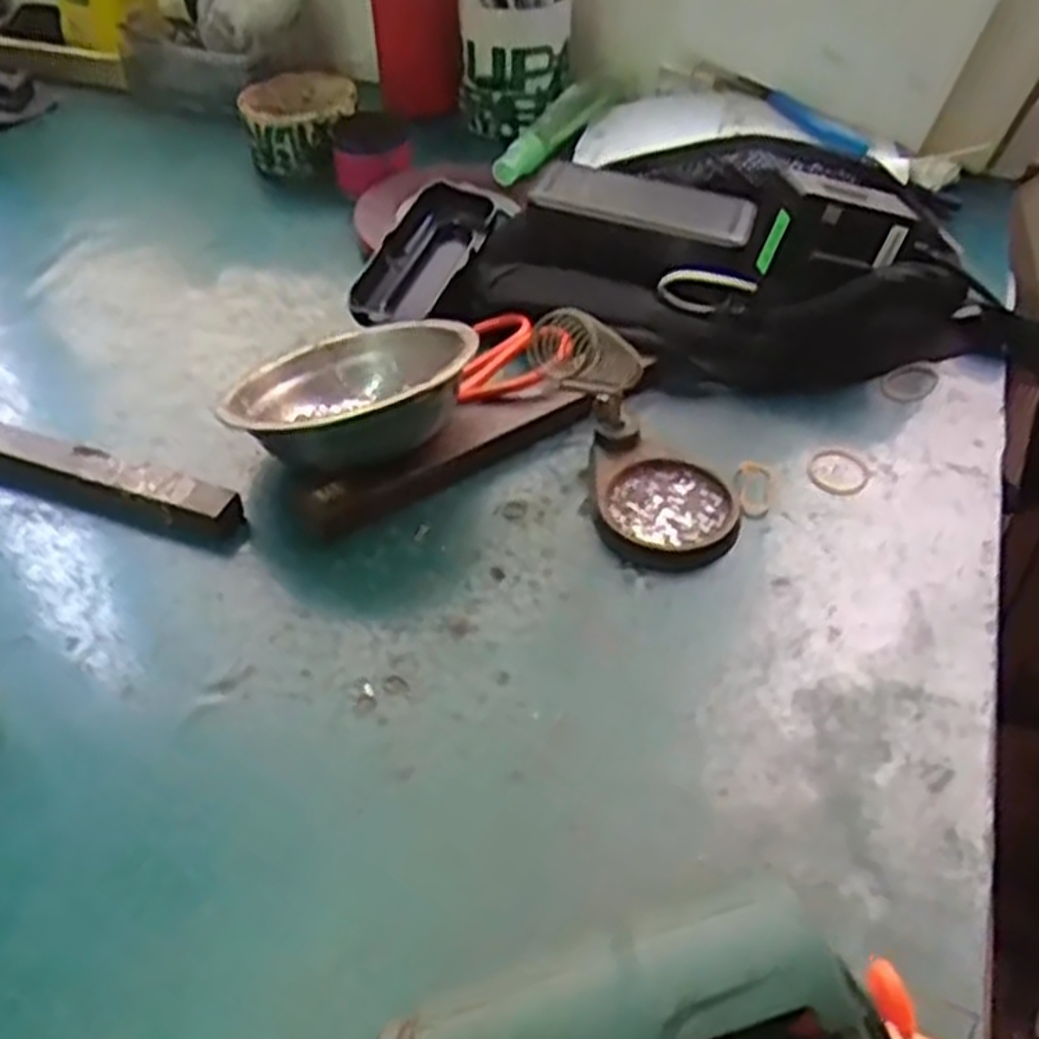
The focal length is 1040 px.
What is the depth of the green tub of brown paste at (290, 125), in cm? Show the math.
Opposite edges: (236, 102), (357, 102)
Real span ≈ 8.9 cm
Apparent span = 357 − 236 = 121 px
Distance from the camera = focal length × real span / apparent span = 1040 × 8.9 / 121 = 76.5 cm
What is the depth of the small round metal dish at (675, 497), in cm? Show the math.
Opposite edges: (592, 506), (740, 507)
Real span ≈ 7.1 cm
Apparent span = √((740 − 592)² + (507 − 506)²) = 148 px
Distance from the camera = focal length × real span / apparent span = 1040 × 7.1 / 148 = 49.9 cm
